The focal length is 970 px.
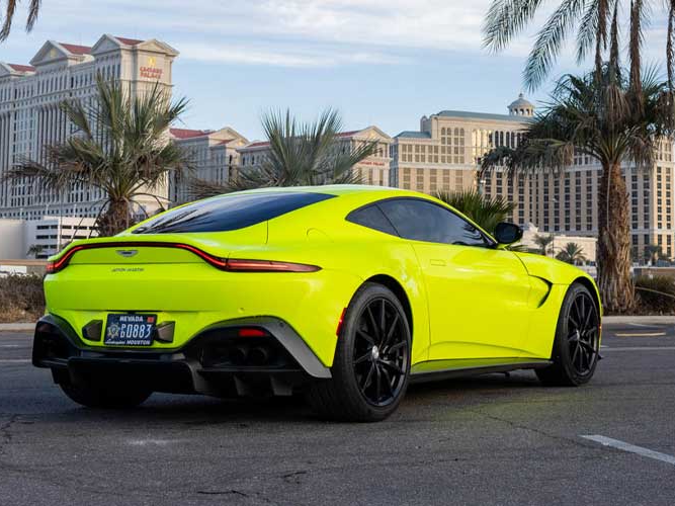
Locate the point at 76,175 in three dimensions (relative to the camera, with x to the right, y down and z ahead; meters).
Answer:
(-5.35, -1.59, 19.85)

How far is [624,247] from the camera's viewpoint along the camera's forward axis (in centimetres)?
2215

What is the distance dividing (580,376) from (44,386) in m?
4.17

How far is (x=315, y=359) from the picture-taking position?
5.21m

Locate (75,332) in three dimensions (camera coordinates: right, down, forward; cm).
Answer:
(-150, 45, 555)

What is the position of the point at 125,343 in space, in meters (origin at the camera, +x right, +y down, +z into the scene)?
(-1.17, 0.50, 5.36)

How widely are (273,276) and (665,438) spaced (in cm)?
226

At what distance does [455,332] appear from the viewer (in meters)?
6.37

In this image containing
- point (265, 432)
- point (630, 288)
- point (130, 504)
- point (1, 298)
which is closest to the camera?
point (130, 504)

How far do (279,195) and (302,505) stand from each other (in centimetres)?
300

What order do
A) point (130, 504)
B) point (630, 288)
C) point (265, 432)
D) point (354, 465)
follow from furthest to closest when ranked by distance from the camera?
1. point (630, 288)
2. point (265, 432)
3. point (354, 465)
4. point (130, 504)

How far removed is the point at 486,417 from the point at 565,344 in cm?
176

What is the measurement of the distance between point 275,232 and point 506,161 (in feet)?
68.8

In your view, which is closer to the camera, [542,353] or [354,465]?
[354,465]

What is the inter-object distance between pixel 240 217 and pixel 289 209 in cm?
30

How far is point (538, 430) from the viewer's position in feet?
17.9

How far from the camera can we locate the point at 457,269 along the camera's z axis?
6.46 meters

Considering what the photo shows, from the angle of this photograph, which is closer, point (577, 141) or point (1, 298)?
point (1, 298)

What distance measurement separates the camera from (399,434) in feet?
17.2

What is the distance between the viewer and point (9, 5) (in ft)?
66.3

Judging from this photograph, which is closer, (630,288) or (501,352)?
(501,352)

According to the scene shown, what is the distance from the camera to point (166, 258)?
5.40 m

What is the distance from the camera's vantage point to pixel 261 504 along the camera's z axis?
12.0 feet
